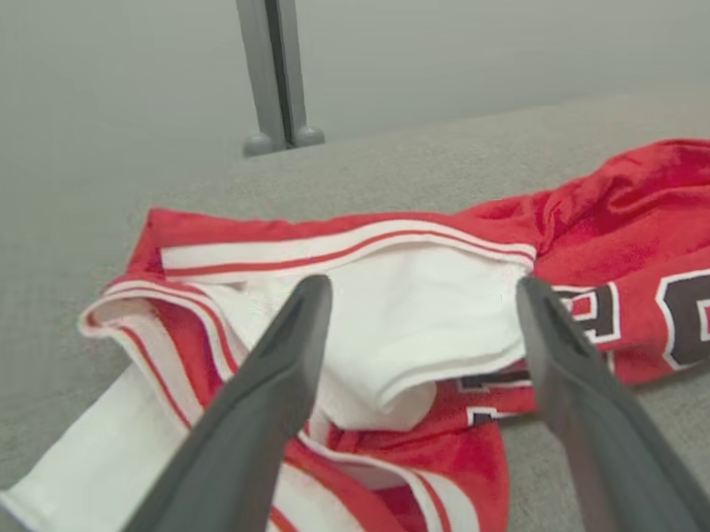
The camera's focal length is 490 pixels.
Of point (224,453) and point (60,215), which one is farther from the camera? Answer: Point (60,215)
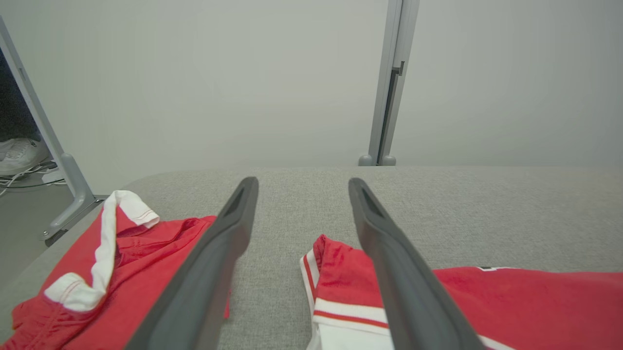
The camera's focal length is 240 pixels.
Of point (109,73) and point (93,192), which one is farther from the camera? Answer: Point (93,192)
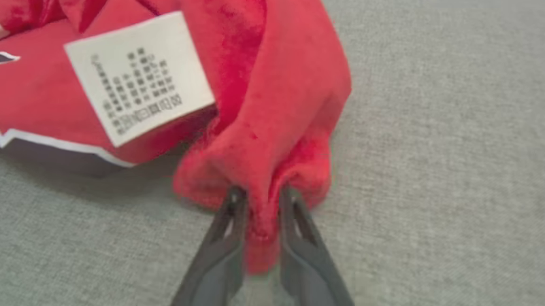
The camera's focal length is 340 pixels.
Of point (347,251) and point (422,102), which one is farther from the camera? Answer: Point (422,102)
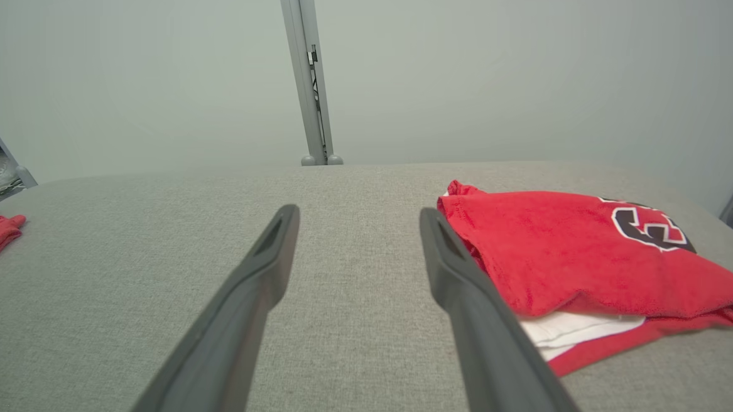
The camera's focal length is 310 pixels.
Of point (380,377) and point (350,138), which one is farther from the camera? Answer: Point (350,138)
